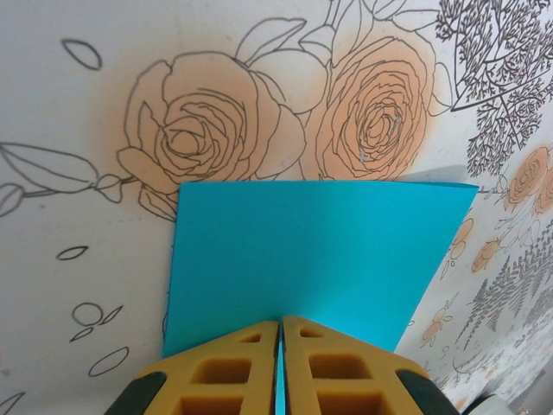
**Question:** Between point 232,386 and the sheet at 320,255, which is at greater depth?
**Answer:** the sheet at 320,255

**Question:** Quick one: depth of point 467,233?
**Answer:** 13.5 centimetres

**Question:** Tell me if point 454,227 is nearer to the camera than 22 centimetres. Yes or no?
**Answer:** yes

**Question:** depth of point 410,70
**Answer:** 7.6 centimetres

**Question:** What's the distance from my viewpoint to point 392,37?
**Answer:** 6.9 centimetres

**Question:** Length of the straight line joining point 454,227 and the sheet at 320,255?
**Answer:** 5.7 centimetres

